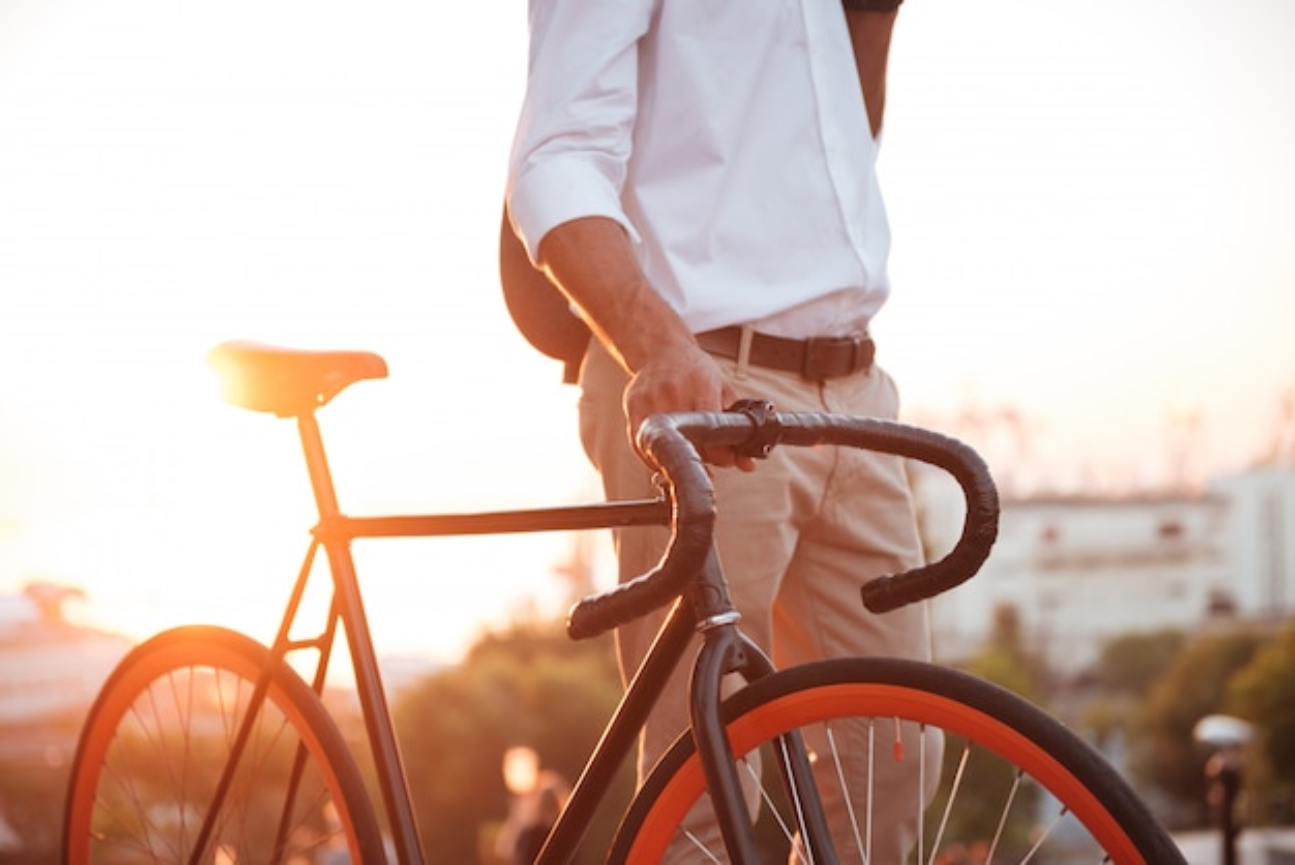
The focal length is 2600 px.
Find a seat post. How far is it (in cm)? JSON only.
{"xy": [317, 466], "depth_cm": 376.8}
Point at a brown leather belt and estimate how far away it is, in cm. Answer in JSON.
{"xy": [795, 352], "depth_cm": 350.6}
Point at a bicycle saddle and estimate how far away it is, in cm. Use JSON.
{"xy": [288, 375], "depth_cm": 374.7}
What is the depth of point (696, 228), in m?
3.488
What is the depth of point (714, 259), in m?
3.482
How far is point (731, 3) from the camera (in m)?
3.468
